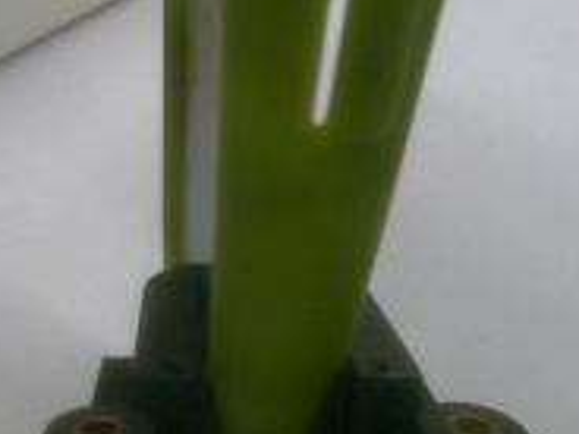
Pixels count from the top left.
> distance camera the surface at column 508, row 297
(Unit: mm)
225
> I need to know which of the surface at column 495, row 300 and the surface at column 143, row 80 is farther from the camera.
surface at column 143, row 80
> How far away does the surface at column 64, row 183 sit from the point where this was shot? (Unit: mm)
260
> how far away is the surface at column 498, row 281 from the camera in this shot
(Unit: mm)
229
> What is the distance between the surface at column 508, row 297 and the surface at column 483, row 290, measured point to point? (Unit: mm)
8
